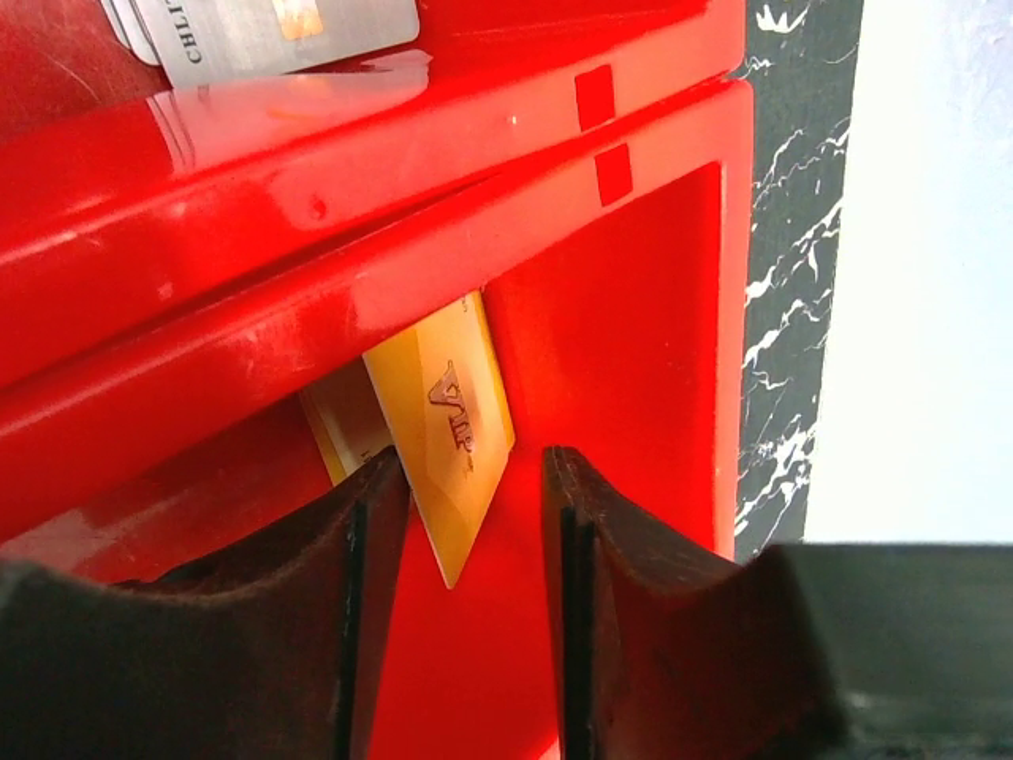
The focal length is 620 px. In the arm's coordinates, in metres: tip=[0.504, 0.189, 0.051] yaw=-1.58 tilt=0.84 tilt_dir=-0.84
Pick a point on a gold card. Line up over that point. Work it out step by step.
Gold card: at (437, 383)
Where the gripper would land: (463, 450)
Offset right in the image ≈ -0.006 m
Offset up in the image ≈ 0.019 m
Image right, in the arm's axes = (cos(yaw), sin(yaw)) = (cos(-1.58), sin(-1.58)) = (-0.009, -1.000)
Image up, in the arm's axes = (-sin(yaw), cos(yaw)) = (1.000, -0.009)
Move = offset right × image right + offset up × image up = -0.006 × (-0.009, -1.000) + 0.019 × (1.000, -0.009) = (0.019, 0.006) m
New position = tip + move = (0.504, 0.189) + (0.019, 0.006) = (0.523, 0.195) m
Distance to move = √(0.019² + 0.006²) = 0.01992 m
Lined up before the move (within 0.02 m)? 0.01992 < 0.02, so yes
